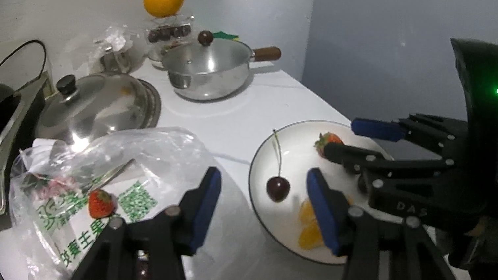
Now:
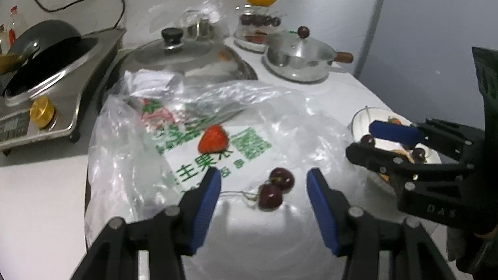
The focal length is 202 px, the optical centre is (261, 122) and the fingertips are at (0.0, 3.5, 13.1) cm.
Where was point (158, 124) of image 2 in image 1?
[57, 193]
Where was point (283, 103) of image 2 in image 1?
[163, 148]
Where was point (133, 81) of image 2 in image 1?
[29, 156]
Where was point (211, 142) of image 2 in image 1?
[96, 209]
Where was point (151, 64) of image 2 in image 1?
[57, 122]
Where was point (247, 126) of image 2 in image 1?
[135, 179]
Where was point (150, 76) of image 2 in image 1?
[39, 148]
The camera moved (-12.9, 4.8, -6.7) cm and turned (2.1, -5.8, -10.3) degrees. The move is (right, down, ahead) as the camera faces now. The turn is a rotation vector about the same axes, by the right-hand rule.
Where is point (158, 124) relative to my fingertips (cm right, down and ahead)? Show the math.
Same point in image 1: (57, 193)
Lens distortion: too large to triangulate
Estimated depth ≈ 23.8 cm
Right of the camera ≈ -13.4 cm
Down from the camera ≈ 0.2 cm
Offset = (right, down, depth) − fingertips = (-13.4, 0.2, 23.8) − (0.0, 3.5, 13.1) = (-13.4, -3.3, 10.7) cm
Between the fingers? no
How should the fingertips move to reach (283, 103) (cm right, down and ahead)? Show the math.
Same point in image 1: (163, 148)
Lens distortion: too large to triangulate
Estimated depth ≈ 27.2 cm
Right of the camera = (x − centre x) × depth / focal length = (283 − 261) × 27.2 / 202 = 3.0 cm
Down from the camera = (y − centre y) × depth / focal length = (103 − 122) × 27.2 / 202 = -2.6 cm
Offset = (right, down, depth) − fingertips = (3.0, -2.6, 27.2) − (0.0, 3.5, 13.1) = (3.0, -6.1, 14.1) cm
Between the fingers? no
